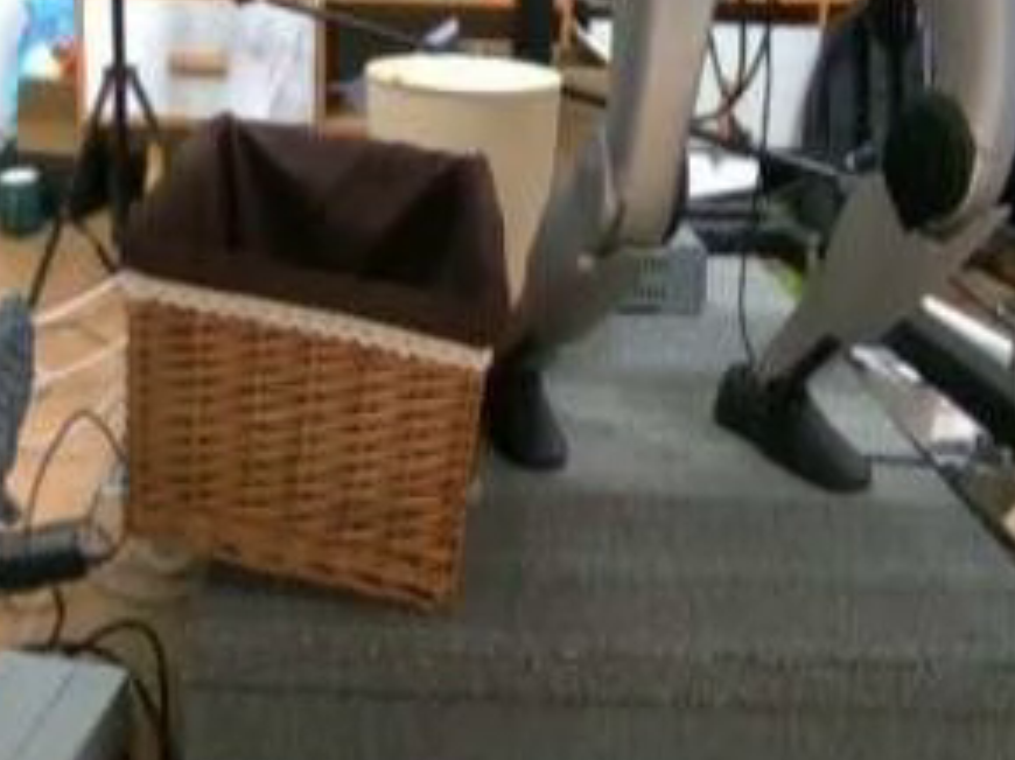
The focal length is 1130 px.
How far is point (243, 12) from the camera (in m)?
2.22
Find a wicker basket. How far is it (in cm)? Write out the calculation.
Location: (306, 439)
Endpoints: (129, 408), (472, 479)
Span in the image = sqrt((472 - 129)^2 + (479 - 408)^2) = 350 px
Actual span: about 28.7 cm
Distance = focal length * actual span / span in the image = 1130 * 28.7 / 350 = 92.7 cm
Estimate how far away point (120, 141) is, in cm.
211.4
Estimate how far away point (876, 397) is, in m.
1.42
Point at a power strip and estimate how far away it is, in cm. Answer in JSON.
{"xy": [33, 737], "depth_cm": 92.3}
